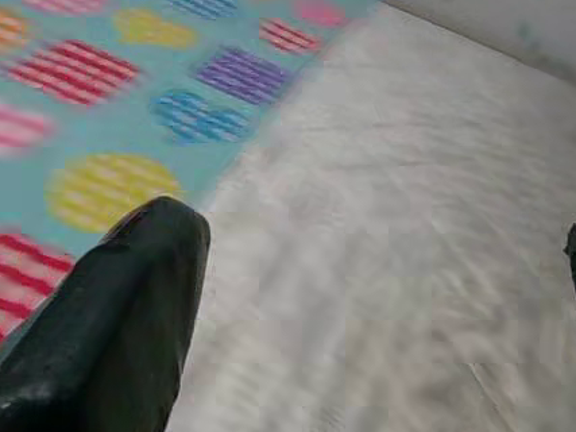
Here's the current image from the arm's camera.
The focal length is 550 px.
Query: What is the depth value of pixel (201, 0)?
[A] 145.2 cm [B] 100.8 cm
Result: B
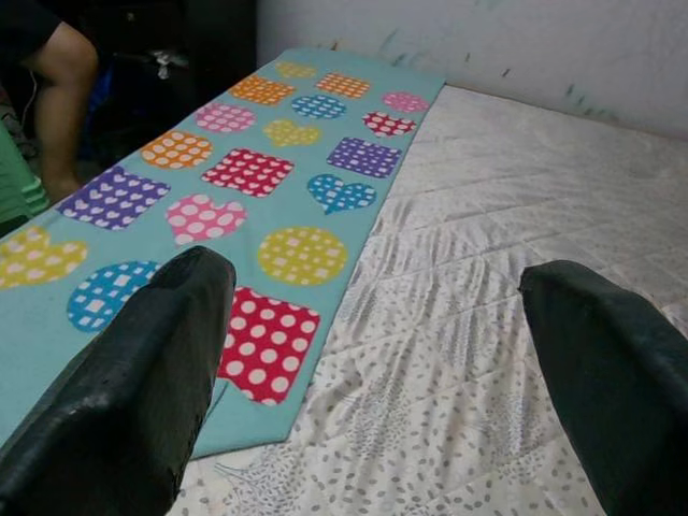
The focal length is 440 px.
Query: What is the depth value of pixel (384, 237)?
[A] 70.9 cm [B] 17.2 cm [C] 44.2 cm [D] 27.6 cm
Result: A
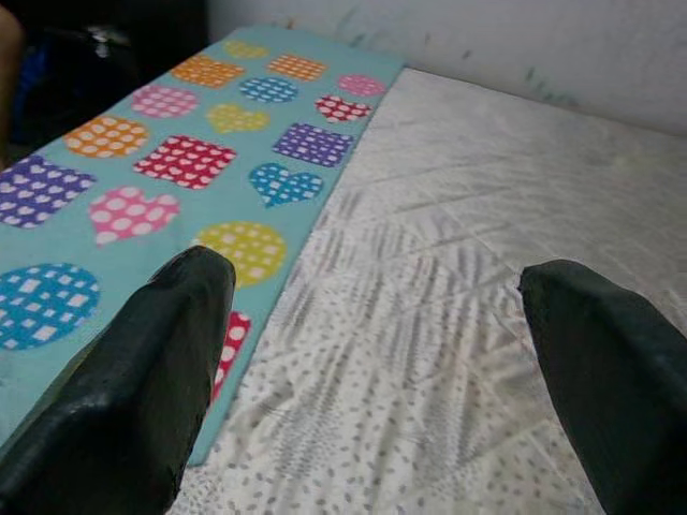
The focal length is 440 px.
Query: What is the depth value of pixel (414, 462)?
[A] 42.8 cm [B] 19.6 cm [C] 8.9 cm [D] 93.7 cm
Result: A
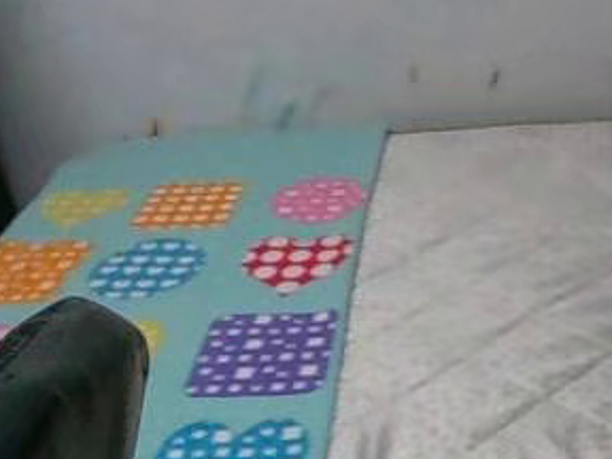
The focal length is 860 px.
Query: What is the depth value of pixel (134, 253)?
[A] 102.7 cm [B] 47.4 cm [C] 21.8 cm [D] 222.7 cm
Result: A
